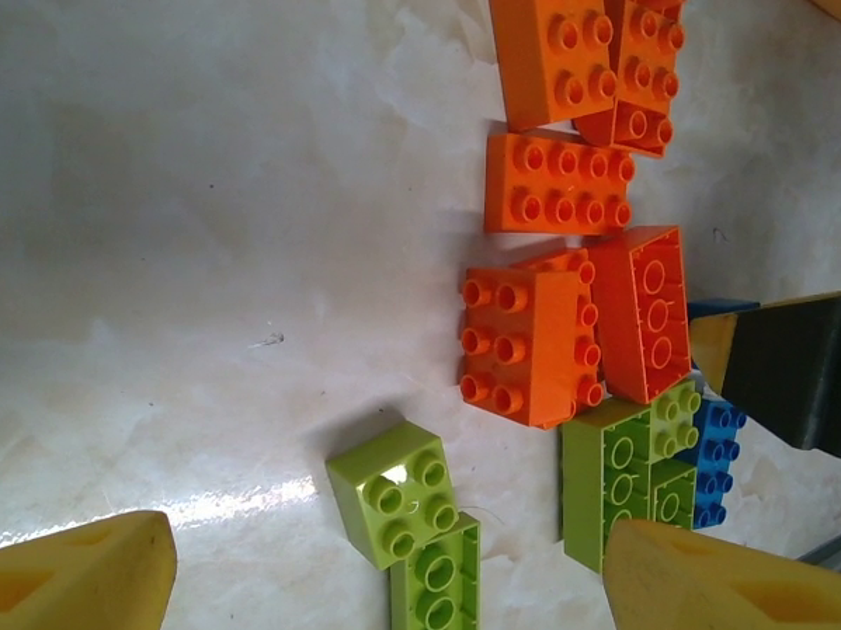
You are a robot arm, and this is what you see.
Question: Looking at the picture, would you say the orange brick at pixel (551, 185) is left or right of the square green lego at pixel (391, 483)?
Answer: right

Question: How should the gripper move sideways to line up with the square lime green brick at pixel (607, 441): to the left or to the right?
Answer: right

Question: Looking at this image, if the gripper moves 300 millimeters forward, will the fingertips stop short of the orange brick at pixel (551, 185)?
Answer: no

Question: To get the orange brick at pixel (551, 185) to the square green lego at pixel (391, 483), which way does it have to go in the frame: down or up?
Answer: down

